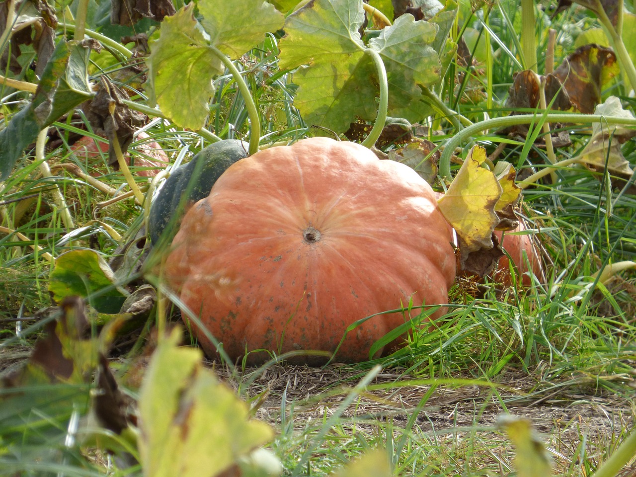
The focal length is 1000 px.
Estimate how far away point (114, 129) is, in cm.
128.7
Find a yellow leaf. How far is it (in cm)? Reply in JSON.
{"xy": [472, 201], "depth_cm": 124.9}
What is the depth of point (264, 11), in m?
1.296
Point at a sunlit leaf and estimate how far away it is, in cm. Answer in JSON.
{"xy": [183, 69], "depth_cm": 132.0}
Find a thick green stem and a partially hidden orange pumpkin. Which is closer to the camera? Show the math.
Thick green stem: pixel (246, 99), depth ≈ 132.3 cm
Partially hidden orange pumpkin: pixel (311, 252), depth ≈ 117.4 cm
Depths: 117.4 < 132.3
Answer: partially hidden orange pumpkin
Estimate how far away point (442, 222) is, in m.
1.256
